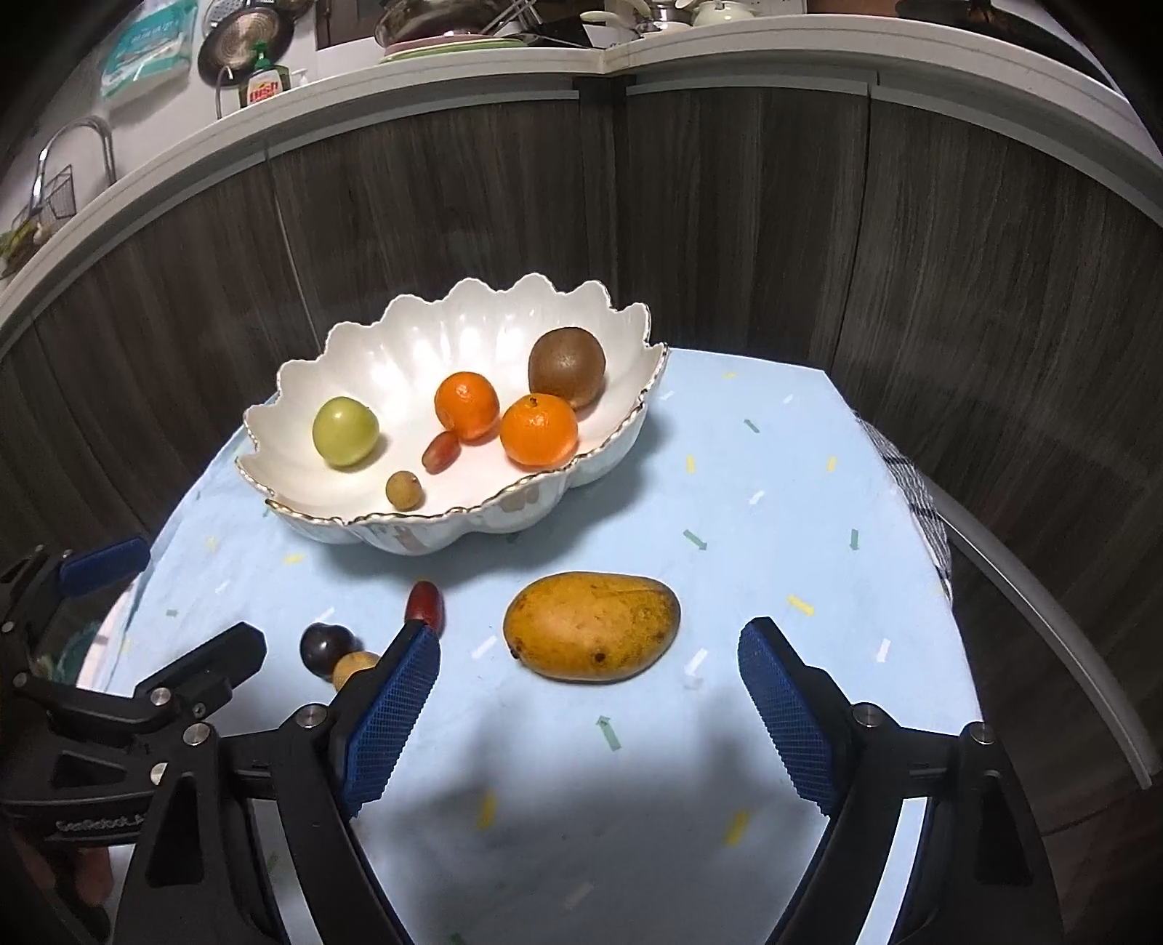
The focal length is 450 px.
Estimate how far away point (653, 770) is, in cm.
15.3
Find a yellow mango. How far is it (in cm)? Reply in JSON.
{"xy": [593, 626], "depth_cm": 16.9}
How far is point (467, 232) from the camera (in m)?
0.48
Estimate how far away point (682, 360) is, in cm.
37.3
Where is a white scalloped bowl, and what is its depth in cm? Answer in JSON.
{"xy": [291, 393], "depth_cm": 27.9}
